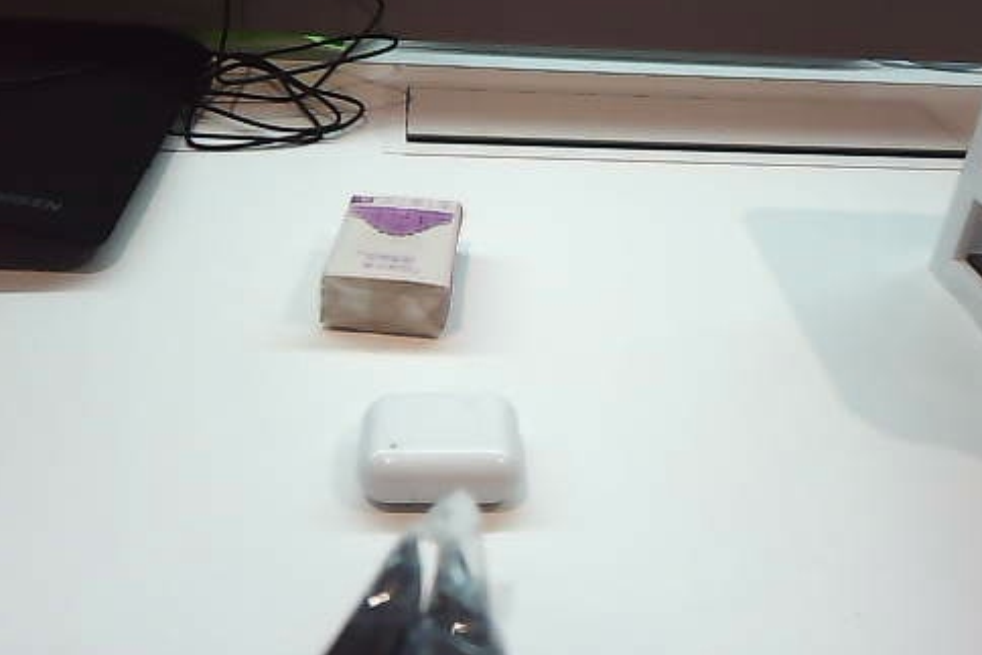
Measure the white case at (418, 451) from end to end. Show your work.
Real span: about 5.5 cm
Endpoints: (360, 451), (522, 451)
Apparent span = 522 - 360 = 162 px
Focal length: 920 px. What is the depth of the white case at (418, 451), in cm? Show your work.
Depth = focal length * real span / apparent span = 920 * 5.5 / 162 = 31.2 cm
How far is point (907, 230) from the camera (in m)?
0.512
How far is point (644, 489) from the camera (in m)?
0.324
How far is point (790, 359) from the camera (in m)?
0.398
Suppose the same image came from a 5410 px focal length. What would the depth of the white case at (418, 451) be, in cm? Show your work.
Depth = focal length * real span / apparent span = 5410 * 5.5 / 162 = 183.7 cm
